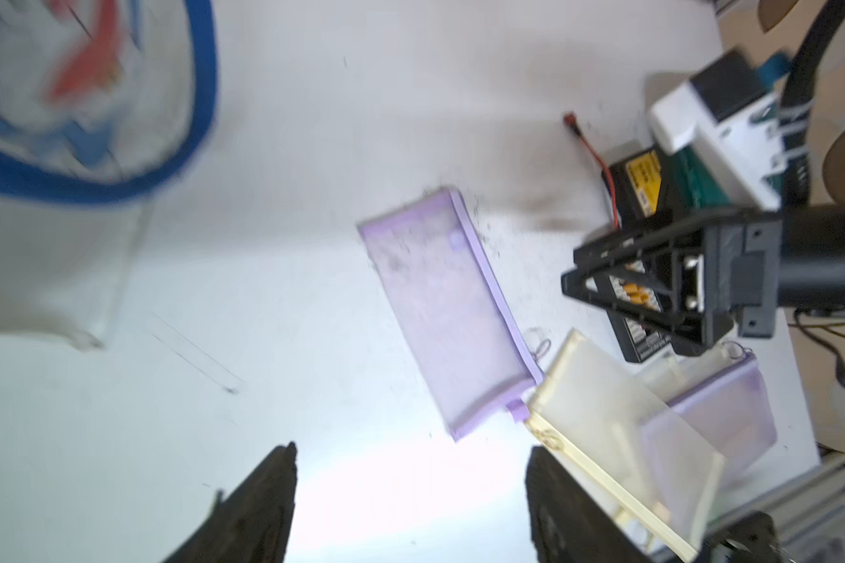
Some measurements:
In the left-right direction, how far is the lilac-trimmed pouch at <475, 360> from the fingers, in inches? Maybe 2.6 inches right.
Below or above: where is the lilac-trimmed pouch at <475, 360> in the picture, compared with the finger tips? The lilac-trimmed pouch at <475, 360> appears above the finger tips in the picture.
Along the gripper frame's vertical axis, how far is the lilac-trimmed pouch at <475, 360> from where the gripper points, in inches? The gripper should go 5.0 inches down.
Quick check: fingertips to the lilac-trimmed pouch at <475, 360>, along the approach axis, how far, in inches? 7.8 inches along the approach axis.
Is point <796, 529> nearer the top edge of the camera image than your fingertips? No.
